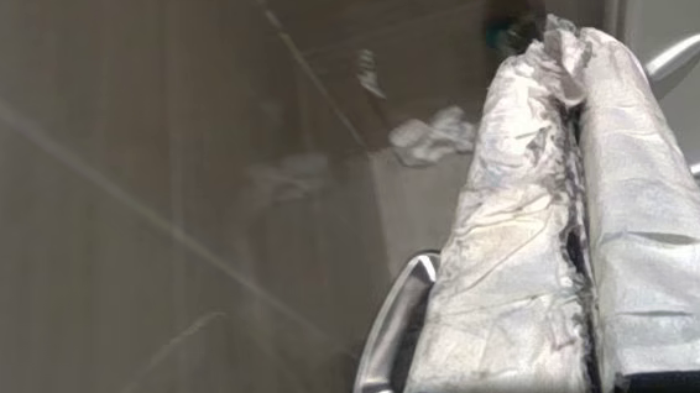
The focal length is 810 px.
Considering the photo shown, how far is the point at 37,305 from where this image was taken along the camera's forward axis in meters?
0.399

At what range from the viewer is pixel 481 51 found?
1.052 meters

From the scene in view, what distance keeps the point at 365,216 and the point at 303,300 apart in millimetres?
355

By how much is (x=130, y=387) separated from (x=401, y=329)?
1.309 feet

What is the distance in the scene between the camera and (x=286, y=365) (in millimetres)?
665

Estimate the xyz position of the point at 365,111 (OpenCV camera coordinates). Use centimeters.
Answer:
(2.6, -12.4, 116.0)

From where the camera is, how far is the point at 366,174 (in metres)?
1.207

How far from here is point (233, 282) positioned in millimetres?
623

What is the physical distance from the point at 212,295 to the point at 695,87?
35.8 centimetres

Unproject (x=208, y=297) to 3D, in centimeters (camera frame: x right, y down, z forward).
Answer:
(-9.0, 6.5, 57.2)

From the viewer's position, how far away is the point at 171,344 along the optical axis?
50.5 centimetres

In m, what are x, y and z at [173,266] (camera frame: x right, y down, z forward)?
(-0.106, 0.041, 0.538)

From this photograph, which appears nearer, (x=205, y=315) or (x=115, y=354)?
(x=115, y=354)

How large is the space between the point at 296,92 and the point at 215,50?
9.32 inches

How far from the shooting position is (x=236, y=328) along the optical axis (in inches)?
23.69

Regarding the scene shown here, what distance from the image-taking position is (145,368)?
1.535 ft

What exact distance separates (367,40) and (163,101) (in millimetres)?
462

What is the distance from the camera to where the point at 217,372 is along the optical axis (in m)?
0.550

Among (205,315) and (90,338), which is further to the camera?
(205,315)

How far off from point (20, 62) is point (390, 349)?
0.469 meters
